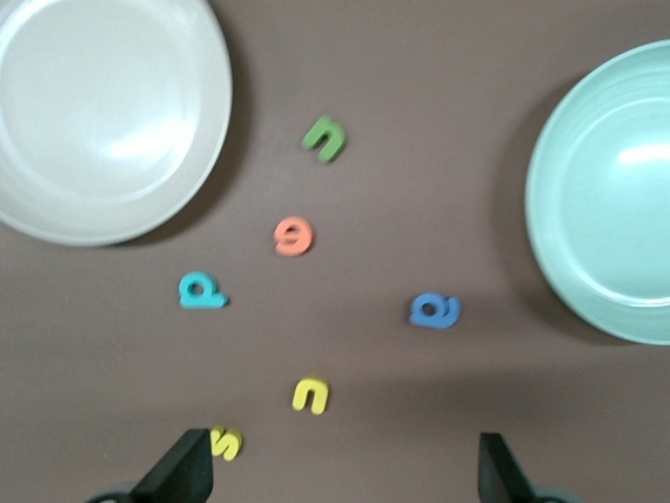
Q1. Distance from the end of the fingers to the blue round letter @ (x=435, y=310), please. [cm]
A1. 17.6cm.

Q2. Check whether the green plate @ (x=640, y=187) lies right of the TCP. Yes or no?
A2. Yes.

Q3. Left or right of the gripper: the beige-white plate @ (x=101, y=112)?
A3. Left.

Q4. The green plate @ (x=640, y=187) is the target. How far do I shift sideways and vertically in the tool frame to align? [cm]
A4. Right: 19.6cm; up: 10.4cm.

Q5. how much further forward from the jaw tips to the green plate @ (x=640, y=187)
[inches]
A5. 6.5in.

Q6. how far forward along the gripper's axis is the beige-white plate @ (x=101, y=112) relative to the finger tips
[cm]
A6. 17.0cm.

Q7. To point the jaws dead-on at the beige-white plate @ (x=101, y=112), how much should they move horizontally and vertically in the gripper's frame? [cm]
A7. Left: 18.1cm; up: 15.6cm.

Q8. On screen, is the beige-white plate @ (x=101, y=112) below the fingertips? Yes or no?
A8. No.

